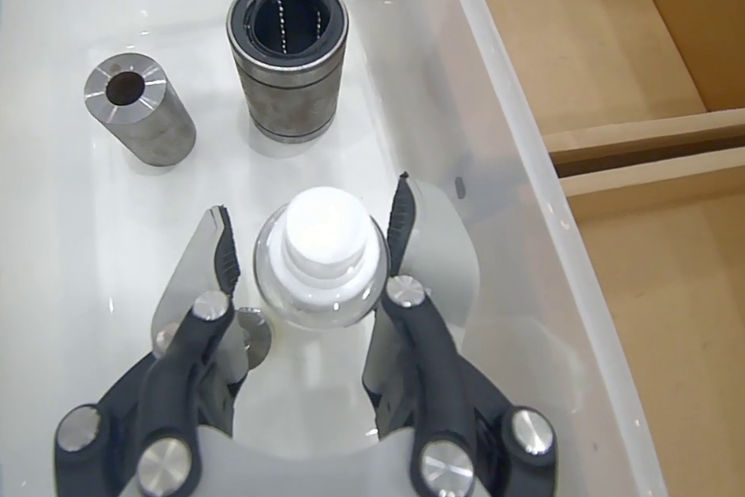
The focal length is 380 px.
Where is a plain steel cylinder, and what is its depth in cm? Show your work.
Pixel: (139, 111)
Endpoints: (116, 136), (169, 83)
Size in pixels = sqrt((169 - 116)**2 + (136 - 83)**2) = 75 px
Actual size ~ 3.6 cm
Distance from the camera = focal length * actual size / size in pixels = 380 * 3.6 / 75 = 18.2 cm
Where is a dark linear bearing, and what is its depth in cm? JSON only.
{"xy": [288, 61], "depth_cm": 15.3}
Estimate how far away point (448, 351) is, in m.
0.077
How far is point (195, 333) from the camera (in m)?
0.081
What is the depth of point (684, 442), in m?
0.178
